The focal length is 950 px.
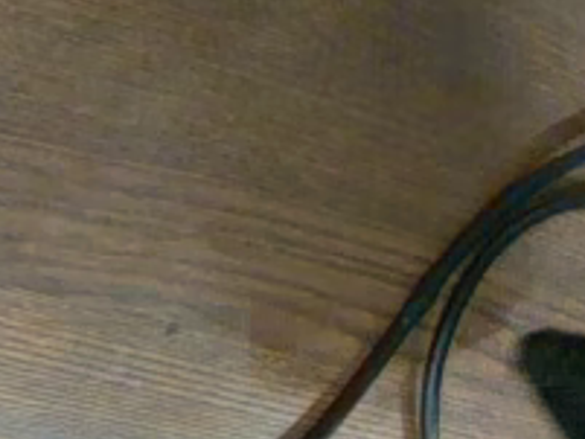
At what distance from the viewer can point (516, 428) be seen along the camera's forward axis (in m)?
0.34

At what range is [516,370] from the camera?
0.34 m

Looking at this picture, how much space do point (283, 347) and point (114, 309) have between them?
0.187ft

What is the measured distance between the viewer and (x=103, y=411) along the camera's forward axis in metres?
0.26

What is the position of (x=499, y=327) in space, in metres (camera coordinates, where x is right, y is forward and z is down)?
(0.065, 0.333, 0.036)

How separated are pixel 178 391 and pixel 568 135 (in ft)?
0.51

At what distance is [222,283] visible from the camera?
0.895ft

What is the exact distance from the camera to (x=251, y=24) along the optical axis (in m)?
0.27

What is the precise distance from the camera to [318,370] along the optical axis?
29.5 centimetres

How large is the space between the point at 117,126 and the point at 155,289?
46 mm

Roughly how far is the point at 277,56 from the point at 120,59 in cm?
4.7

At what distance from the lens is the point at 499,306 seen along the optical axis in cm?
33.1

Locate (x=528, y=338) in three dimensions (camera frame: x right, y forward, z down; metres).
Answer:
(0.072, 0.322, 0.039)

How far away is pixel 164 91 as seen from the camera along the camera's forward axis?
0.837 ft

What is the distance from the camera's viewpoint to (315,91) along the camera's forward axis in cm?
28.1

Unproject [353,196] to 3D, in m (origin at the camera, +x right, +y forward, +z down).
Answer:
(0.016, 0.294, -0.006)
